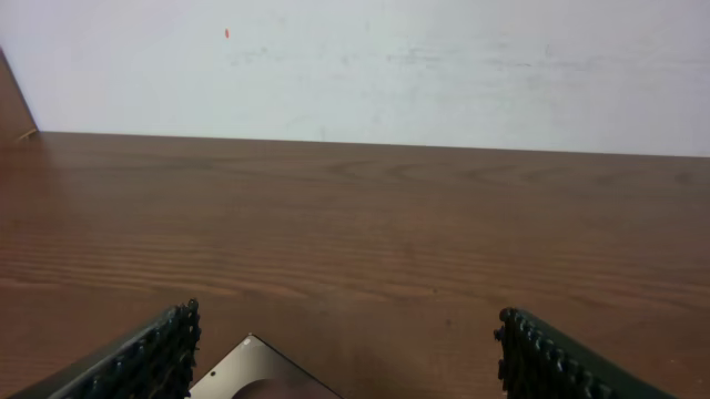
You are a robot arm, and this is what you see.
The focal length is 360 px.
depth reading for the spot at x=514, y=362: 0.090 m
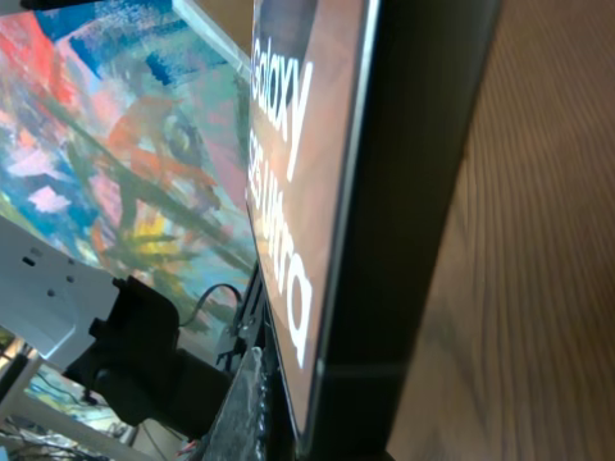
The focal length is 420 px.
depth reading for the spot at x=461, y=406: 0.258 m
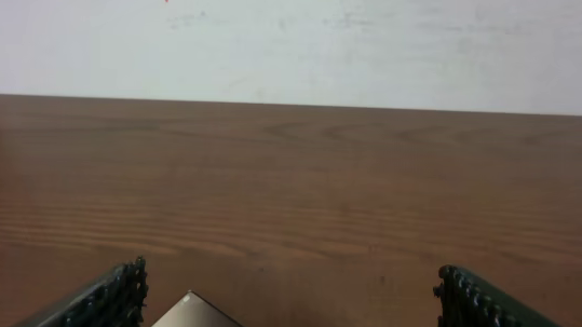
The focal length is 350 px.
depth reading for the spot at x=186, y=95: 0.625 m
